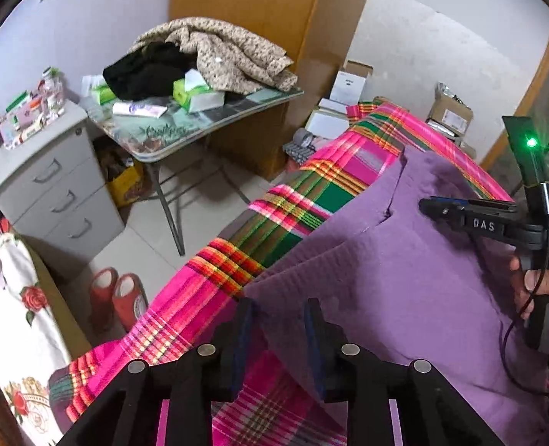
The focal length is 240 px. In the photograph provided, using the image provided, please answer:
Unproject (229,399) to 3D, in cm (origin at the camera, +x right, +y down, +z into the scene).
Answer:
(-1.5, 5.7, 6.0)

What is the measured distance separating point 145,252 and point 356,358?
98.5 centimetres

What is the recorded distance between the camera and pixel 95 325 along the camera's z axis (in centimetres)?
63.7

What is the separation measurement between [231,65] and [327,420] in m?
0.742

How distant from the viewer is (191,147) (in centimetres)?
124.3

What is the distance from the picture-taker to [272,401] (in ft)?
0.344

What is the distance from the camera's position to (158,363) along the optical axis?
10.6cm

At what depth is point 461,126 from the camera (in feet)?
2.670

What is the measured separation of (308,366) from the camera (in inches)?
4.56

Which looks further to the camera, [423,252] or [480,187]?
[480,187]

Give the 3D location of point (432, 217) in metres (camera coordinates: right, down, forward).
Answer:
(0.146, -0.008, 0.186)

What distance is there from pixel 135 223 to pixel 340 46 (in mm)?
1277

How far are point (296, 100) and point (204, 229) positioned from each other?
68.1 centimetres

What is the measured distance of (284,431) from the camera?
9.3cm

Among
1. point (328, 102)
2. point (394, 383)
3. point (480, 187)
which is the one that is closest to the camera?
point (394, 383)

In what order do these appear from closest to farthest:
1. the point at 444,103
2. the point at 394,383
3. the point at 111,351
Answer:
the point at 394,383 → the point at 111,351 → the point at 444,103

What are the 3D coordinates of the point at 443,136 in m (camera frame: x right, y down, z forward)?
(0.405, -0.220, 0.441)

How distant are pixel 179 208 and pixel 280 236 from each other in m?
0.959

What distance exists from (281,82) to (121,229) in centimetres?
87.4

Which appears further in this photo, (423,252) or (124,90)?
(124,90)

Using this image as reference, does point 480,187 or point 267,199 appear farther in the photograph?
point 480,187

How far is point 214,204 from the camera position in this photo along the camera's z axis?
1.071 meters

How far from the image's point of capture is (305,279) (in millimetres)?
139
